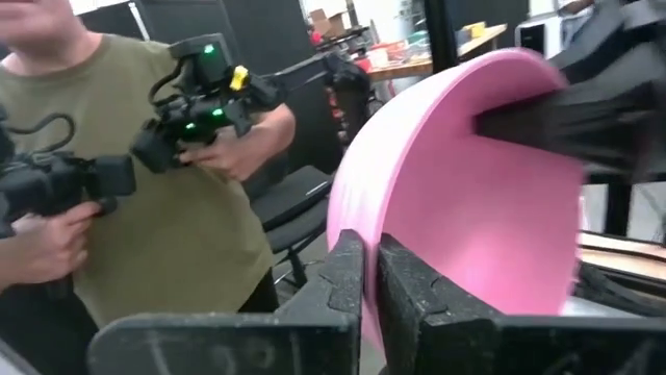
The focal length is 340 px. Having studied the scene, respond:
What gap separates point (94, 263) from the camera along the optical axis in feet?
1.895

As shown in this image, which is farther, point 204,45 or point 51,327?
point 51,327

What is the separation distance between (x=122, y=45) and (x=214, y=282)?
1.530 feet

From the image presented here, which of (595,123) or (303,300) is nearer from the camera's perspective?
(303,300)

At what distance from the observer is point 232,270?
70.4 cm

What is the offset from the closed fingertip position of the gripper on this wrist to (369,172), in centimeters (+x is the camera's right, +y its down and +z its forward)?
(0.0, -2.4, 0.0)

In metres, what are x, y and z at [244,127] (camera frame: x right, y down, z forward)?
(-0.134, -0.089, 0.491)

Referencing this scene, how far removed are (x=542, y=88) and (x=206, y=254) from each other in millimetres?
643

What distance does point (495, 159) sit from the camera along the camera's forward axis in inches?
7.23

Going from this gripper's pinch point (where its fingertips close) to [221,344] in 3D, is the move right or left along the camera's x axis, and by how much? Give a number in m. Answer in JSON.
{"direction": "left", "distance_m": 0.022}

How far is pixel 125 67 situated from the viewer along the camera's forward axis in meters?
0.562

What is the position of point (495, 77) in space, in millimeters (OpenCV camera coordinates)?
(69, -48, 145)

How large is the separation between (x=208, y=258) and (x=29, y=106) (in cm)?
37.7

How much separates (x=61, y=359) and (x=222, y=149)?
5.264 ft

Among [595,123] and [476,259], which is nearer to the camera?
[595,123]

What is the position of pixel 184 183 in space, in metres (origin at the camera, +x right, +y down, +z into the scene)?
(-0.275, -0.009, 0.610)

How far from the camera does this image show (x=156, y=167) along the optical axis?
495mm

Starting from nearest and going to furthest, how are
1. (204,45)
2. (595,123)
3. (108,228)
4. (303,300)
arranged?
(303,300)
(595,123)
(204,45)
(108,228)

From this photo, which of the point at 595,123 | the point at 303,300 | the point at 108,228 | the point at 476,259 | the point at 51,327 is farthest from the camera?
the point at 51,327

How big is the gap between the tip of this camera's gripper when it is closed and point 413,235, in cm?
7.7

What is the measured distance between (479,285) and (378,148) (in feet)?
0.367

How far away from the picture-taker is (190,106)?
18.63 inches

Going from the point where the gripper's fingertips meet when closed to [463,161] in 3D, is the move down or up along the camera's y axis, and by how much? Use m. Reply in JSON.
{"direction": "up", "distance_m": 0.033}

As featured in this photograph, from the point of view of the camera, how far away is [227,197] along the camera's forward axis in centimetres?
67.8

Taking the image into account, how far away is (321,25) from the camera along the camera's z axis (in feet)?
13.231

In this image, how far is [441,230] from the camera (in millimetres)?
187

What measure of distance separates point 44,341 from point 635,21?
2.000m
